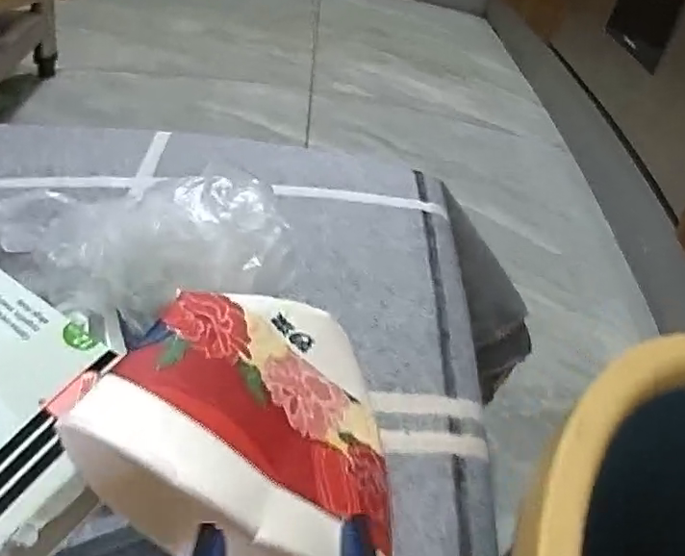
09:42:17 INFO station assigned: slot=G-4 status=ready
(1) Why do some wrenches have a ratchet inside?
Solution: A ratchet lets you keep turning a fastener without lifting the wrench off and repositioning it each time.
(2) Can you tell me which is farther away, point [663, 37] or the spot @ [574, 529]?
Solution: point [663, 37]
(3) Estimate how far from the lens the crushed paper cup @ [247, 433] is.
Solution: 129 millimeters
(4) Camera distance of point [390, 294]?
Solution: 235 millimeters
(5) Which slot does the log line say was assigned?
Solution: The log line says the assigned slot is G-4.
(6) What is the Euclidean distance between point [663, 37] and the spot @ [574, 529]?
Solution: 785 millimeters
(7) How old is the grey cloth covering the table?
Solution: The photo can't tell its age
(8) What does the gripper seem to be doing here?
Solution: It seems to be picking up or moving a cup with a floral pattern.
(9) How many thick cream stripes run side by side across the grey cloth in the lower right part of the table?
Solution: Two stripes
